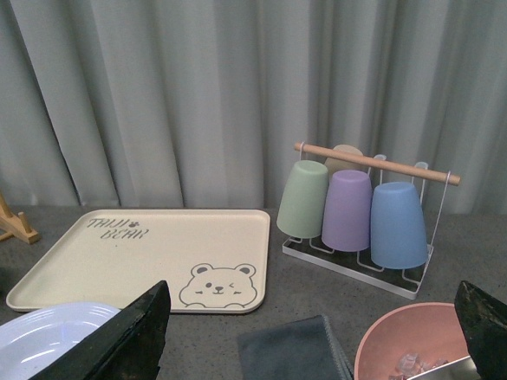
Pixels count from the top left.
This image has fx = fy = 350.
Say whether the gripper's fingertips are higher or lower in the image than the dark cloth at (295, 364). higher
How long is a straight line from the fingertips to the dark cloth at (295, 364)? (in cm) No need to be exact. 35
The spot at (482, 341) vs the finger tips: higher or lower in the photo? lower
